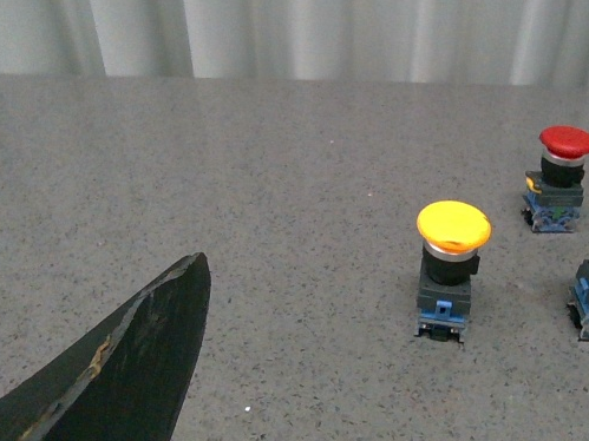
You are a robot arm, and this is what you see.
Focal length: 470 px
In a left-right flipped copy of this picture, which side would the yellow button at (x=453, y=225) be on relative to the red-capped button at (x=569, y=143), right or left?
A) right
B) left

A)

After rotating the image a quarter turn to the right, would the red-capped button at (x=569, y=143) sit below or above the yellow button at (x=453, y=225)?
A) above
B) below

B)

